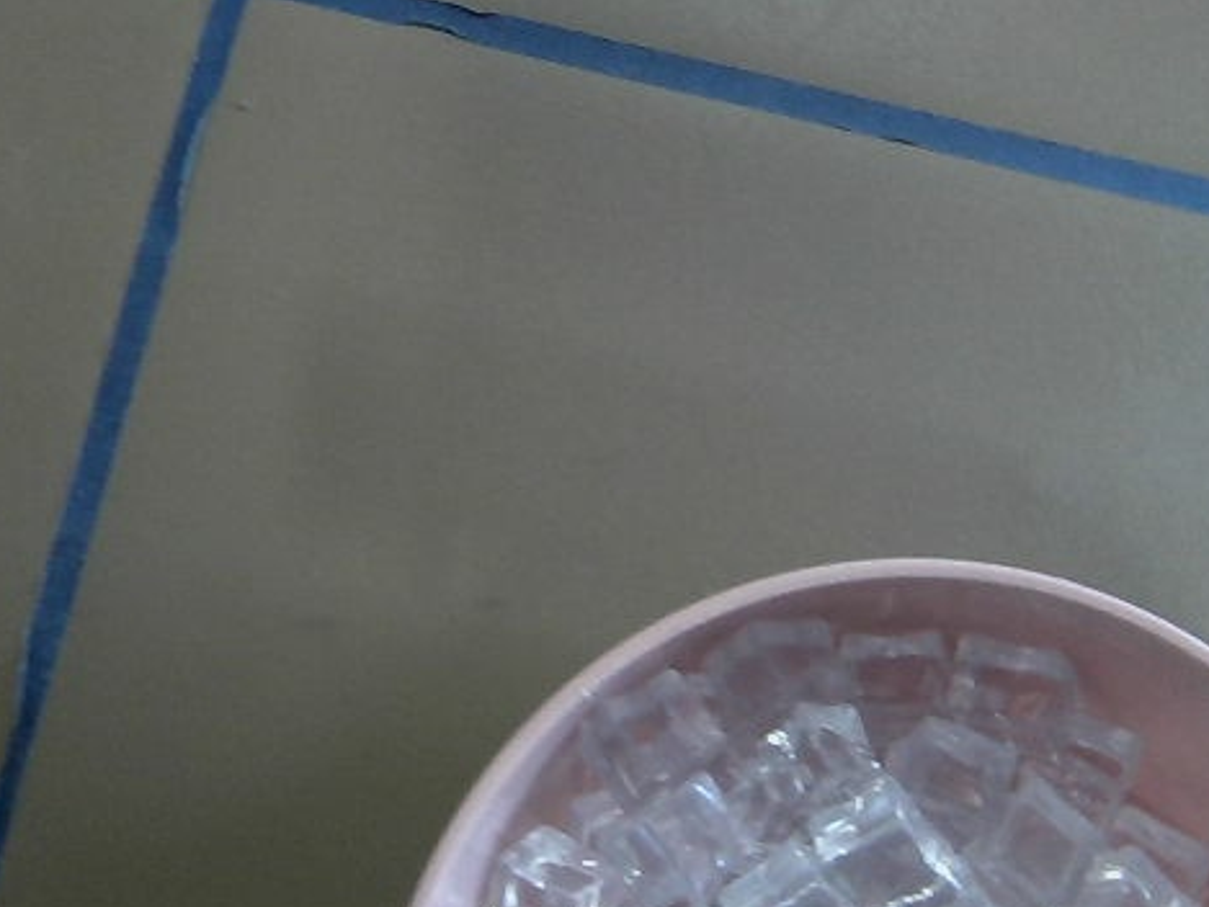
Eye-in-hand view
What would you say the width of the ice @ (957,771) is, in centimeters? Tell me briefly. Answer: The real-world width of the ice @ (957,771) is close to 2.5 centimeters.
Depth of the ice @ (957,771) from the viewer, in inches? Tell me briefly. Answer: In camera coordinates, the ice @ (957,771) has a depth of 10.6 inches.
